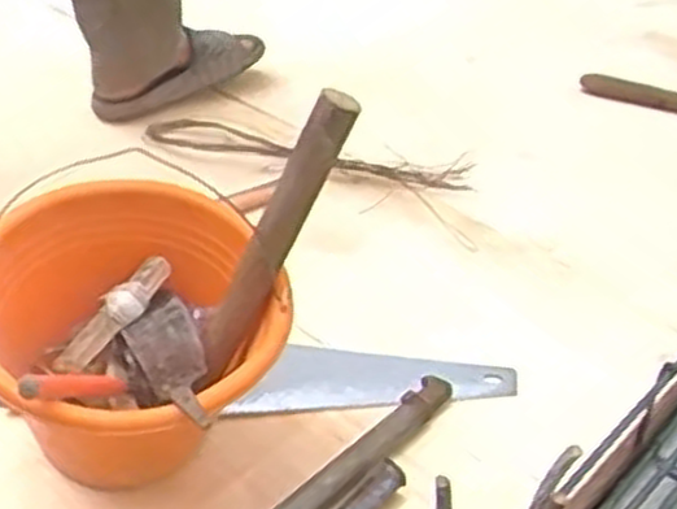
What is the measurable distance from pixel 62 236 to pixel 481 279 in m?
0.50

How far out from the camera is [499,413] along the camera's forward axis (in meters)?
0.94

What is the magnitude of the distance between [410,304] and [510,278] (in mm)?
123

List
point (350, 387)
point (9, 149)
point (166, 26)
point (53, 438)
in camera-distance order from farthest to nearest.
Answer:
point (9, 149) > point (166, 26) > point (350, 387) > point (53, 438)

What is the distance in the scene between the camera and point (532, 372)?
1108mm

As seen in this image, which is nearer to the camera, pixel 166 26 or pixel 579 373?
pixel 579 373

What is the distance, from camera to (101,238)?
0.88m

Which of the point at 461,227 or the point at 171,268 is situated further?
the point at 461,227

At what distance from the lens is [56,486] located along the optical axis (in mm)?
848

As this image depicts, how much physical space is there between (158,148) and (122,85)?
0.12 m

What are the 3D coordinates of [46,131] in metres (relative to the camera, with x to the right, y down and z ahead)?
(-0.452, -0.189, 1.511)

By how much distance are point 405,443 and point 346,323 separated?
31.8 centimetres

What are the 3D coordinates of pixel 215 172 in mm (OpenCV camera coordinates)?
(-161, -108, 1284)

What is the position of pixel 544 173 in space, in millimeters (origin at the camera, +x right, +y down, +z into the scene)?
(318, -125, 1510)

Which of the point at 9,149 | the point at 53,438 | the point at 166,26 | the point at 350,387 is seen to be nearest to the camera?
the point at 53,438

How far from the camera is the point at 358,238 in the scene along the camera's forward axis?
3.958 feet

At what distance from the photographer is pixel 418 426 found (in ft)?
3.04

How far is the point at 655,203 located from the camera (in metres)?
1.42

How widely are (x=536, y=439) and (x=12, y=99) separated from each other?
1040mm

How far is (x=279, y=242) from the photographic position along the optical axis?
30.55 inches

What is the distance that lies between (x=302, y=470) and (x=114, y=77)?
1.937 feet

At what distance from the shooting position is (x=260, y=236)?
76.9 centimetres

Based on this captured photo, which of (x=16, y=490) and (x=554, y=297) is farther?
(x=554, y=297)
